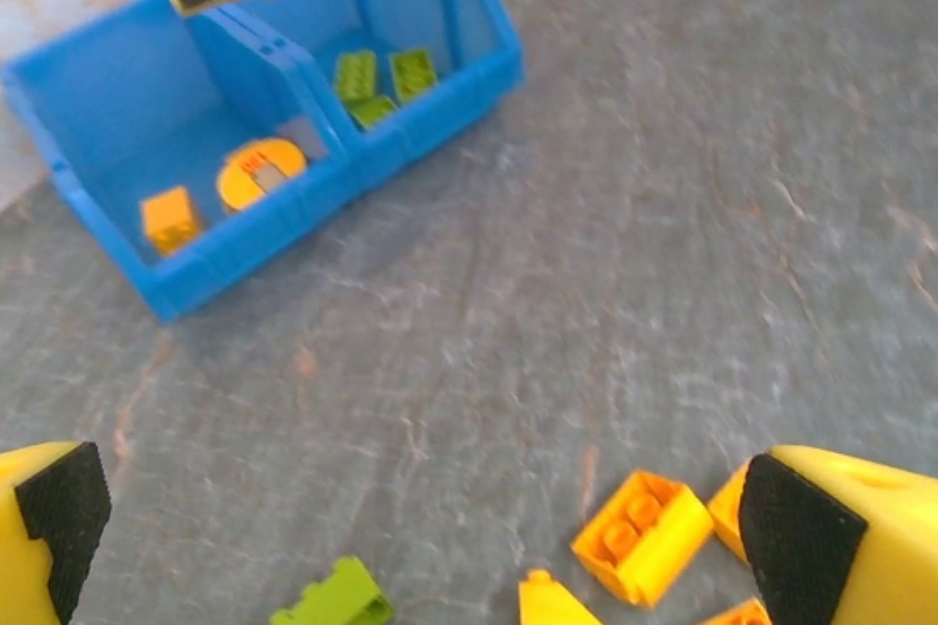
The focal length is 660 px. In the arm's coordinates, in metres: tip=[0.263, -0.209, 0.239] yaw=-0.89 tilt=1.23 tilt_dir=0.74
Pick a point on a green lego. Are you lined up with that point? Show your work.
Green lego: pixel (348, 603)
Going straight down, the gripper lands: below the image
Gap right in the image ≈ -0.066 m
Gap up in the image ≈ 0.037 m
Image right, in the arm's axes = (cos(yaw), sin(yaw)) = (cos(-0.89), sin(-0.89)) = (0.629, -0.777)
Image up, in the arm's axes = (-sin(yaw), cos(yaw)) = (0.777, 0.629)
Move = gap right · image right + gap up · image up = -0.066 · (0.629, -0.777) + 0.037 · (0.777, 0.629) = (-0.013, 0.075) m
New position = tip + move = (0.263, -0.209) + (-0.013, 0.075) = (0.250, -0.134) m
Length of the move = √((-0.013)² + 0.075²) = 0.076 m
Lined up (within 0.02 m)? 0.076 ≥ 0.02, so no
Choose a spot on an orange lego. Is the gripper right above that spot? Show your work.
Orange lego: pixel (653, 525)
Going straight down, the gripper lands: below the image
Gap right in the image ≈ 0.059 m
Gap up in the image ≈ 0.060 m
Image right, in the arm's axes = (cos(yaw), sin(yaw)) = (cos(-0.89), sin(-0.89)) = (0.629, -0.777)
Image up, in the arm's axes = (-sin(yaw), cos(yaw)) = (0.777, 0.629)
Move = gap right · image right + gap up · image up = 0.059 · (0.629, -0.777) + 0.060 · (0.777, 0.629) = (0.084, -0.008) m
New position = tip + move = (0.263, -0.209) + (0.084, -0.008) = (0.347, -0.217) m
Length of the move = √(0.084² + (-0.008)²) = 0.084 m
Lined up (within 0.02 m)? 0.084 ≥ 0.02, so no
